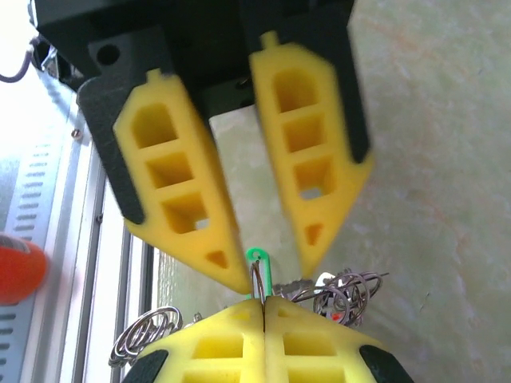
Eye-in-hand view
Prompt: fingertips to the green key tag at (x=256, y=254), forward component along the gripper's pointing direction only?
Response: 154 mm

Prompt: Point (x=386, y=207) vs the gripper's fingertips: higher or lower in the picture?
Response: higher

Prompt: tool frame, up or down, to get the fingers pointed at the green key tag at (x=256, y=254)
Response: down

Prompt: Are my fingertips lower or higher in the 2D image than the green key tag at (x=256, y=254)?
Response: lower

